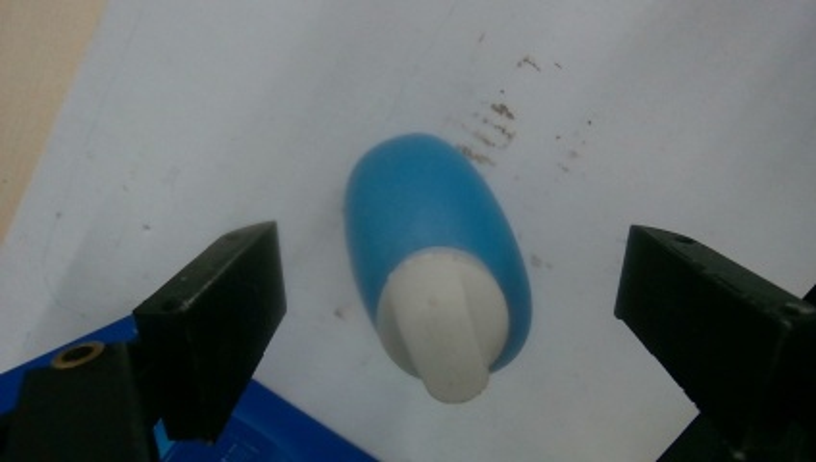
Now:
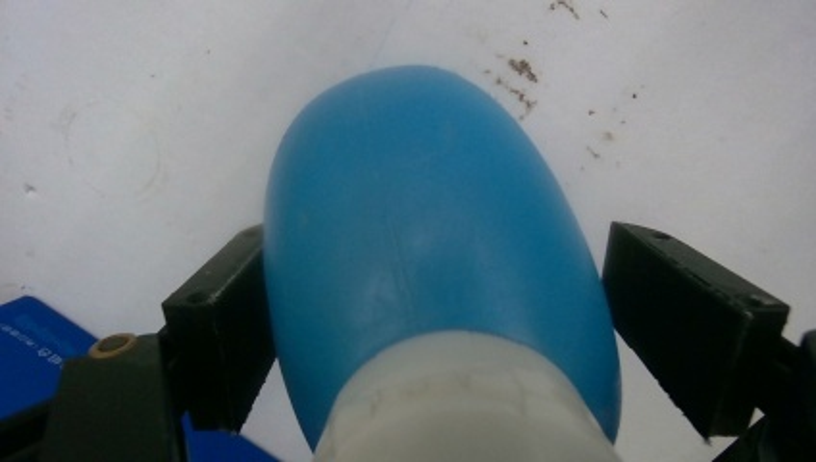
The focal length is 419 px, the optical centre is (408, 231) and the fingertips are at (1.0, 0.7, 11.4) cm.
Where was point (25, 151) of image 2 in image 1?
[144, 200]
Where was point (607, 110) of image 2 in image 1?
[570, 135]
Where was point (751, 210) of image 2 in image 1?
[695, 202]
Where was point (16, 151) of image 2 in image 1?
[137, 201]
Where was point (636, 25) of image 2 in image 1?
[583, 71]
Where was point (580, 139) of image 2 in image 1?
[552, 158]
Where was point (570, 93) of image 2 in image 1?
[540, 124]
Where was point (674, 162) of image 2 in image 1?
[628, 169]
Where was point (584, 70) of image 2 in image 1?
[548, 107]
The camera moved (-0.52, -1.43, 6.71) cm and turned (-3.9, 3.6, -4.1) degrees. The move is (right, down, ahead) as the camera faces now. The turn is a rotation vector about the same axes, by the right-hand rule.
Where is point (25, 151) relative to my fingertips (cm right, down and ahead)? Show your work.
In image 1: (144, 200)
Lens distortion: small
Without the rotation = (144, 200) rotated by (3.9, -3.6, 4.1) degrees = (107, 148)
Parallax in x = 107 − 25 = 82 px
Pixels from centre = 107 − 408 = -301 px
Depth = (focal length × move right − pixels from centre × move ahead) ÷ parallax = (419 × (-0.52) − (-301) × 6.71) ÷ 82 = (-217.88 − (-2019.71)) ÷ 82 = 1801.83 ÷ 82 = 22.0 cm
Right of the camera ≈ -20.3 cm
Down from the camera ≈ -4.3 cm
From the fingertips = (right, down, depth) − fingertips = (-20.3, -4.3, 22.0) − (1.0, 0.7, 11.4) = (-21.3, -5.0, 10.6) cm
Between the fingers? no
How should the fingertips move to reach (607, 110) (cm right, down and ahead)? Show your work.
In image 1: (570, 135)
Lens distortion: small
Without the rotation = (570, 135) rotated by (3.9, -3.6, 4.1) degrees = (550, 118)
Parallax in x = 550 − 607 = -57 px
Pixels from centre = 550 − 408 = 142 px
Depth = (focal length × move right − pixels from centre × move ahead) ÷ parallax = (419 × (-0.52) − 142 × 6.71) ÷ (-57) = (-217.88 − 952.82) ÷ (-57) = -1170.7 ÷ (-57) = 20.5 cm
Right of the camera = (x − centre x) × depth ÷ focal length = (607 − 408) × 20.5 ÷ 419 = 9.7 cm
Down from the camera = (y − centre y) × depth ÷ focal length = (110 − 231) × 20.5 ÷ 419 = -5.9 cm
From the fingertips = (right, down, depth) − fingertips = (9.7, -5.9, 20.5) − (1.0, 0.7, 11.4) = (8.7, -6.6, 9.1) cm
Between the fingers? no
